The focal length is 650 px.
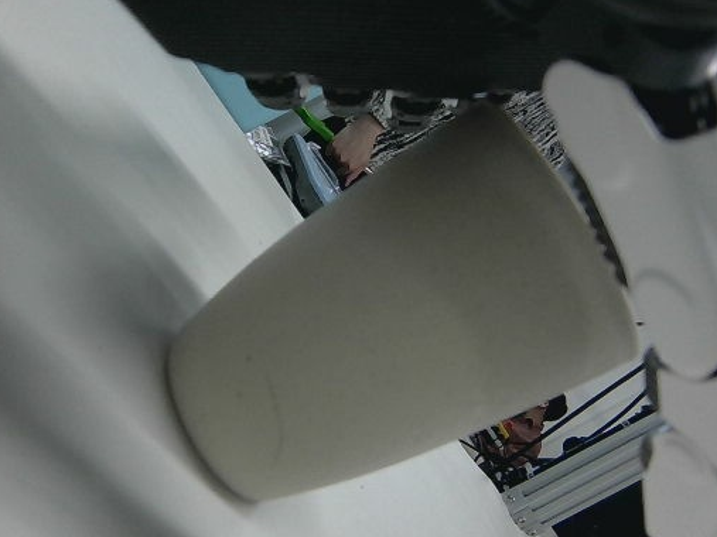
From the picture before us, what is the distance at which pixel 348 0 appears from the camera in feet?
0.27

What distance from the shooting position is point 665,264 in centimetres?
7.9

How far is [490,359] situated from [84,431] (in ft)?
0.27

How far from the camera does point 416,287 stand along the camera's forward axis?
13.3cm

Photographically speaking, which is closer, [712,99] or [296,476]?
[712,99]

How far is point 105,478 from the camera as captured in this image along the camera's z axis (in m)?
0.13

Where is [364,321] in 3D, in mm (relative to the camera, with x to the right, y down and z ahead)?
(1, 11, 138)

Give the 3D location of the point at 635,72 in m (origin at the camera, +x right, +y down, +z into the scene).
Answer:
(0.030, -0.021, 0.070)

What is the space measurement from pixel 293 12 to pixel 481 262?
6.4 centimetres

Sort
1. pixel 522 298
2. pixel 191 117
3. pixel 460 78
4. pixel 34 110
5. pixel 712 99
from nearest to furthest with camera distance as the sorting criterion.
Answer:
pixel 712 99 < pixel 460 78 < pixel 522 298 < pixel 34 110 < pixel 191 117

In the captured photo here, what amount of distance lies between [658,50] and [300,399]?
10.5 centimetres

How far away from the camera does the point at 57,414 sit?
0.13 meters

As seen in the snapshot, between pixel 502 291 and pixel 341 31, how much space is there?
0.06m

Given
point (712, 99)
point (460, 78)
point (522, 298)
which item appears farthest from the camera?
point (522, 298)

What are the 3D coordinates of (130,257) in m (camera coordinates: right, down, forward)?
(-0.068, -0.003, 0.194)

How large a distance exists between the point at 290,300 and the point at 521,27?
0.277 ft

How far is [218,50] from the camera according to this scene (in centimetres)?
9.2

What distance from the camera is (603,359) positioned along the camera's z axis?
0.437 ft

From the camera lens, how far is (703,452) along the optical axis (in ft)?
0.29

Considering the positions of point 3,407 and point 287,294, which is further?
point 287,294

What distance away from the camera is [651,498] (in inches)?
4.05

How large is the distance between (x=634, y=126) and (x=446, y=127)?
0.240 ft
